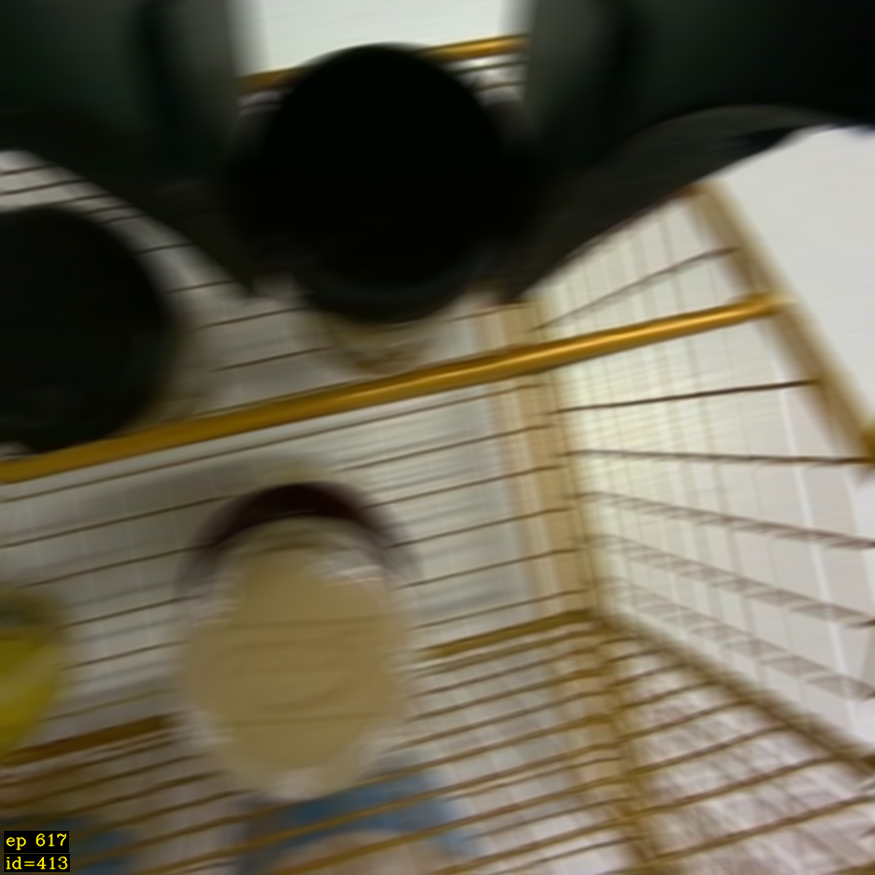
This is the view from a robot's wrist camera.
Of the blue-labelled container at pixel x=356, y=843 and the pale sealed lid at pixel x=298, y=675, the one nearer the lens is the pale sealed lid.
